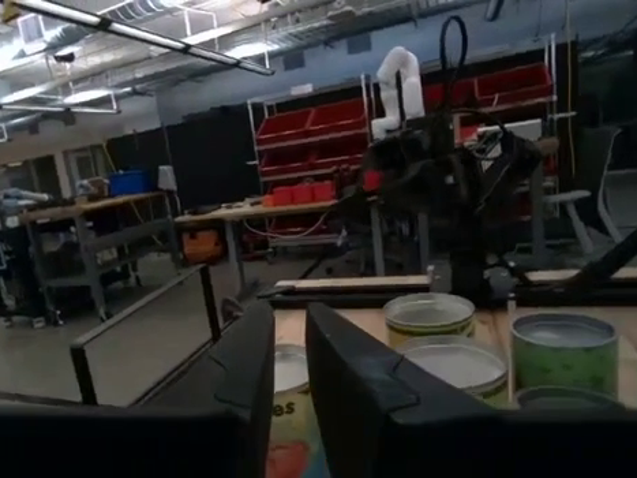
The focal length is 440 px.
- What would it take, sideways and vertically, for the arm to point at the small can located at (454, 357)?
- Right 11.3 centimeters / down 10.1 centimeters.
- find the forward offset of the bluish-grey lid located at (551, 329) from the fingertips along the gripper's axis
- 18.3 centimeters.
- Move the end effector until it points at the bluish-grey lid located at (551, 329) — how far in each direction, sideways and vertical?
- Right 20.4 centimeters / down 10.8 centimeters.
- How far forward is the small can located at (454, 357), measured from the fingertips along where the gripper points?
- 13.9 centimeters.
